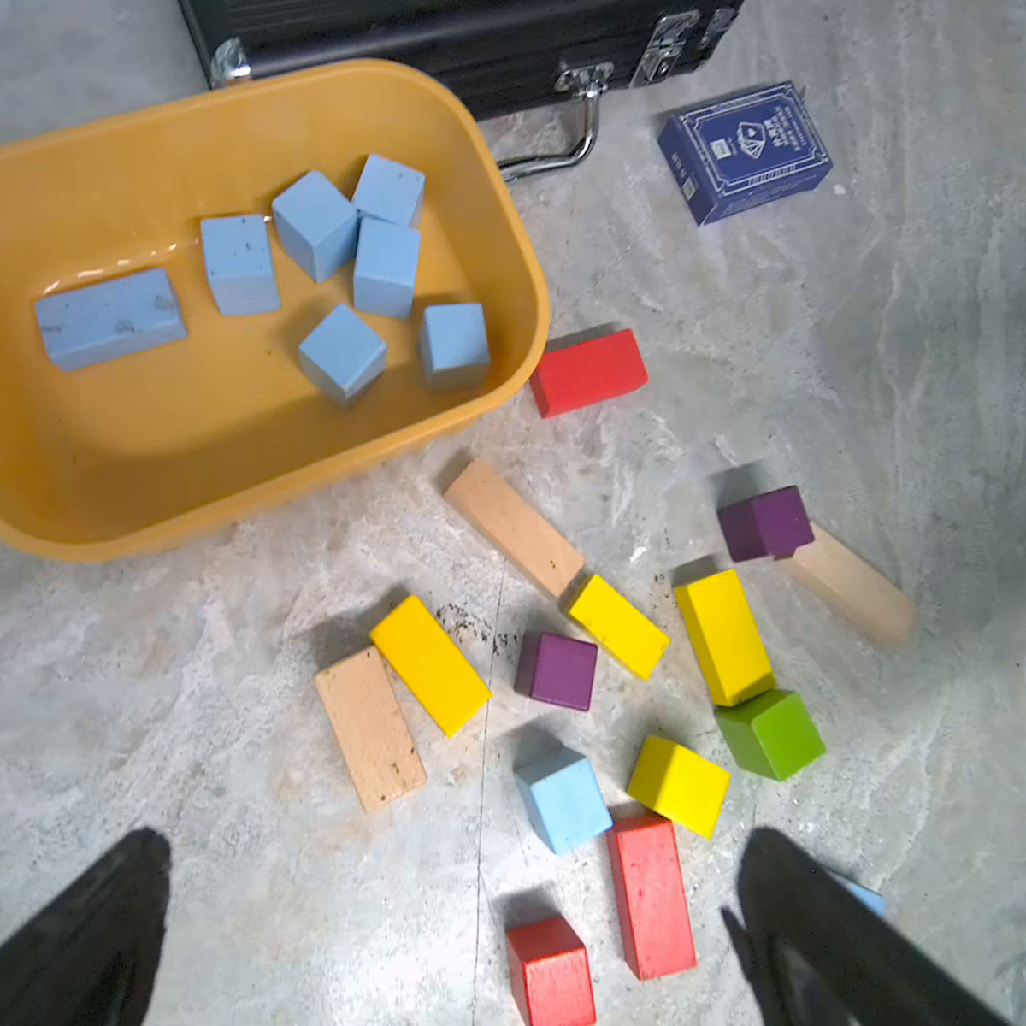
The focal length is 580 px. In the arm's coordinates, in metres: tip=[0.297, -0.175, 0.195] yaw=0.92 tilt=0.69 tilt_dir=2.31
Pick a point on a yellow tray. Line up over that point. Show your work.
Yellow tray: pixel (100, 461)
Going straight down, the gripper lands at: (400, 725)
Gap right in the picture: about -0.144 m
Gap up in the picture: about 0.114 m
Picture right, in the arm's axes = (cos(yaw), sin(yaw)) = (cos(0.92), sin(0.92)) = (0.606, 0.796)
Picture up, in the arm's axes = (-sin(yaw), cos(yaw)) = (-0.796, 0.606)
Move = gap right * picture right + gap up * picture up = -0.144 * (0.606, 0.796) + 0.114 * (-0.796, 0.606) = (-0.178, -0.046) m
New position = tip + move = (0.297, -0.175) + (-0.178, -0.046) = (0.119, -0.221) m
Length of the move = sqrt((-0.178)^2 + (-0.046)^2) = 0.184 m
Lined up before the move (within 0.02 m)? 0.184 >= 0.02, so no
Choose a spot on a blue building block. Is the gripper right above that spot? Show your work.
Blue building block: pixel (112, 318)
Going straight down, the gripper lands at: (400, 725)
Gap right in the picture: about -0.137 m
Gap up in the picture: about 0.176 m
Picture right, in the arm's axes = (cos(yaw), sin(yaw)) = (cos(0.92), sin(0.92)) = (0.606, 0.796)
Picture up, in the arm's axes = (-sin(yaw), cos(yaw)) = (-0.796, 0.606)
Move = gap right * picture right + gap up * picture up = -0.137 * (0.606, 0.796) + 0.176 * (-0.796, 0.606) = (-0.223, -0.002) m
New position = tip + move = (0.297, -0.175) + (-0.223, -0.002) = (0.074, -0.177) m
Length of the move = sqrt((-0.223)^2 + (-0.002)^2) = 0.223 m
Lined up (within 0.02 m)? 0.223 >= 0.02, so no
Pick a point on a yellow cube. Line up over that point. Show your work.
Yellow cube: pixel (676, 785)
Going straight down, the gripper lands at: (400, 725)
Gap right in the picture: about 0.127 m
Gap up in the picture: about -0.028 m
Picture right, in the arm's axes = (cos(yaw), sin(yaw)) = (cos(0.92), sin(0.92)) = (0.606, 0.796)
Picture up, in the arm's axes = (-sin(yaw), cos(yaw)) = (-0.796, 0.606)
Move = gap right * picture right + gap up * picture up = 0.127 * (0.606, 0.796) + (-0.028) * (-0.796, 0.606) = (0.099, 0.084) m
New position = tip + move = (0.297, -0.175) + (0.099, 0.084) = (0.396, -0.091) m
Length of the move = sqrt(0.099^2 + 0.084^2) = 0.130 m
Lined up before the move (within 0.02 m)? 0.130 >= 0.02, so no
